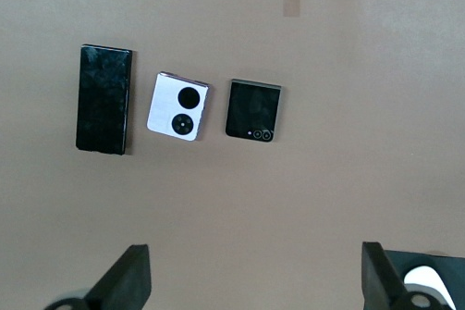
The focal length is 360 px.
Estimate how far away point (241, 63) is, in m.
0.518
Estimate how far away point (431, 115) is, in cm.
52.8
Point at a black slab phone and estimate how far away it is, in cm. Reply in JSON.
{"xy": [105, 66], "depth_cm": 51.0}
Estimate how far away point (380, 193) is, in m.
0.550
